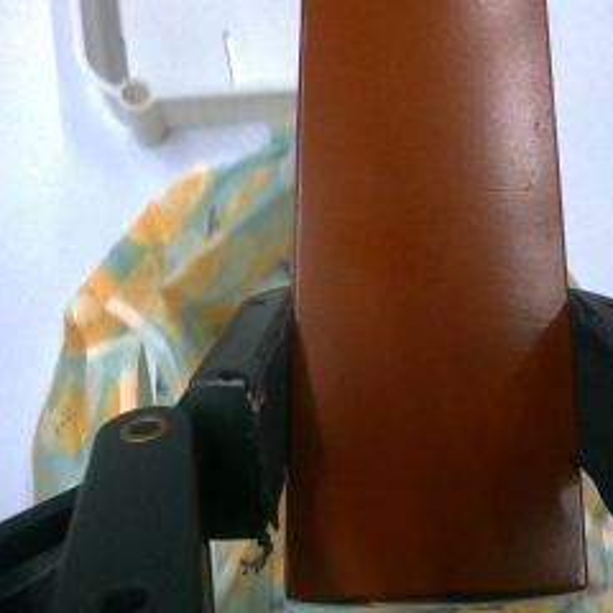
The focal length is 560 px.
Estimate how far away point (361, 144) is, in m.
0.092
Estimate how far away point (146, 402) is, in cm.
24.8
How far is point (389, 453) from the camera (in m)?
0.082
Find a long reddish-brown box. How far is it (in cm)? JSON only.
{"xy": [432, 517], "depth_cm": 8.0}
